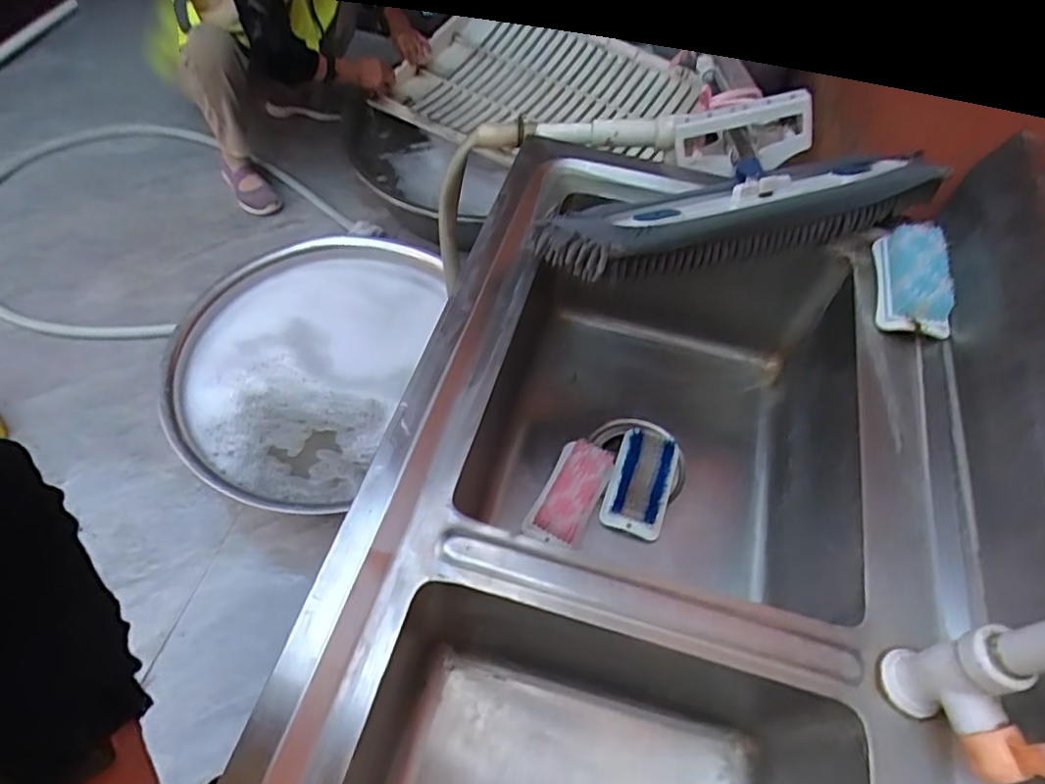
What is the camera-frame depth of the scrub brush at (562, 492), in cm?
65.6
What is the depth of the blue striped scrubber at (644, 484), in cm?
67.6
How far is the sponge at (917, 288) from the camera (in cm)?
58.0
